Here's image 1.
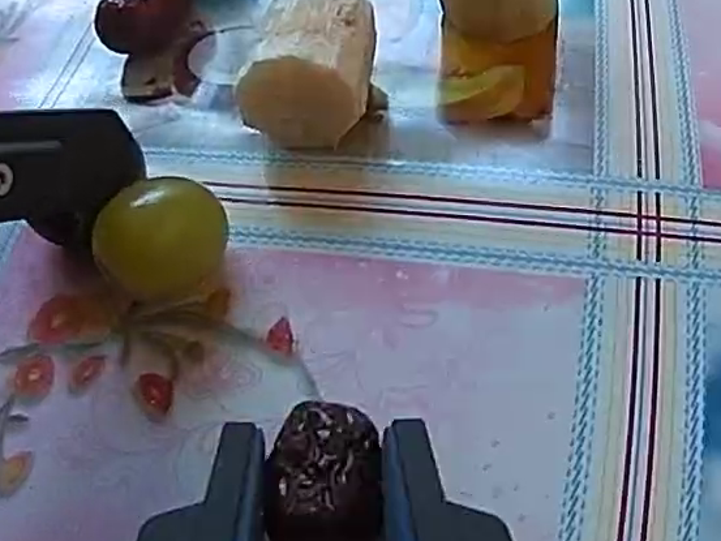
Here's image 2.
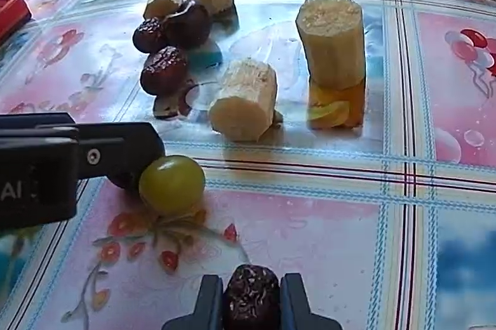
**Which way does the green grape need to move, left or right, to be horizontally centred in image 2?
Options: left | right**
right

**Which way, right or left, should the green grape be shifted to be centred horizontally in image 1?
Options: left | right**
right

